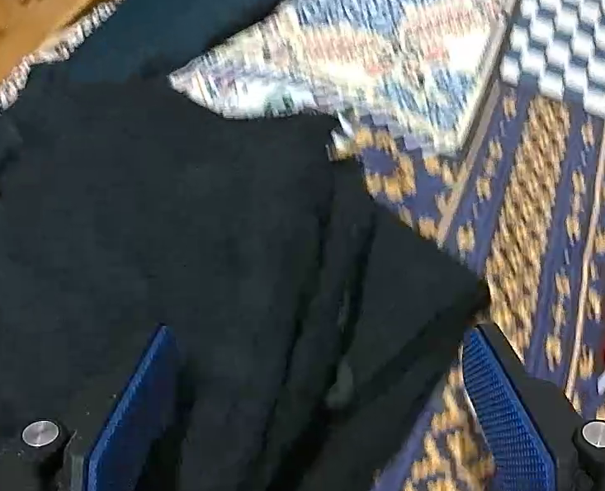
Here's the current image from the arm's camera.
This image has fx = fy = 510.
the point at column 331, row 463 distance from viewpoint (cm) = 14.3
the point at column 331, row 463–the point at column 399, row 485 distance (cm) = 2.4
the point at column 395, row 354 camera range (cm) = 15.3
the point at column 527, row 278 distance from lens (cm) = 20.5
the point at column 64, row 326 depth estimate (cm) = 15.2
